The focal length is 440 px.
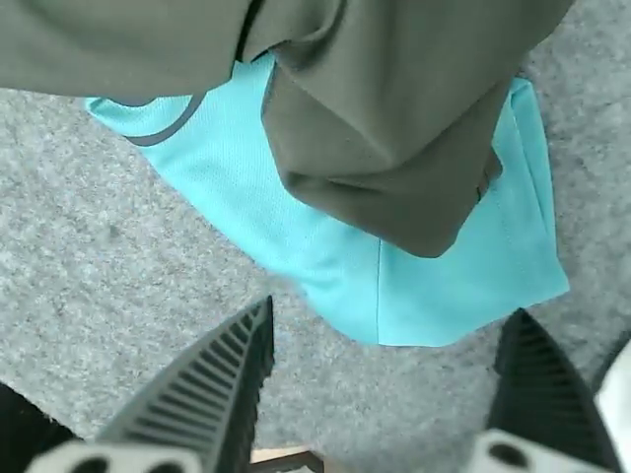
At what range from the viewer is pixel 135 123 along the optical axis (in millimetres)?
175

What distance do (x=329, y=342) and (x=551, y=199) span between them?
4.99 inches

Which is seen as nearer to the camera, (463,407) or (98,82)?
(98,82)

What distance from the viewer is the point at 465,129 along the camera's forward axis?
0.157 metres

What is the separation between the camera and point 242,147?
18.4 centimetres

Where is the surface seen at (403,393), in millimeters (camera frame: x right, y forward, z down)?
(49, 244, 85)

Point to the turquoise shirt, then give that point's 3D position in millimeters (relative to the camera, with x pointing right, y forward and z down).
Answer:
(296, 207), at (-8, 188, -13)

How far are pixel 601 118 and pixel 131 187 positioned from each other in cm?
21.0

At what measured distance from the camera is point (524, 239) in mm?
209

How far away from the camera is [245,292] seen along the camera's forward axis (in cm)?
22.0

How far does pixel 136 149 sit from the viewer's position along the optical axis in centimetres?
19.3

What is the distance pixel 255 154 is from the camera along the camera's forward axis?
185mm

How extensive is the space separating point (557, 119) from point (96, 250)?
0.710 ft

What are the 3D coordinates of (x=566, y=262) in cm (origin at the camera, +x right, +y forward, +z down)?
(12.5, 22.2, 1.2)

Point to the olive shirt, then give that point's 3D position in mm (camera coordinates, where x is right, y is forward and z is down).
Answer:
(393, 117), at (24, 137, -37)

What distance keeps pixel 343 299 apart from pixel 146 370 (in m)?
0.115

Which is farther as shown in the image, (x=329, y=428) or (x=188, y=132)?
(x=329, y=428)

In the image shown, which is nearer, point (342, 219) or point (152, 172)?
point (342, 219)

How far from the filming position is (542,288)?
0.215 meters
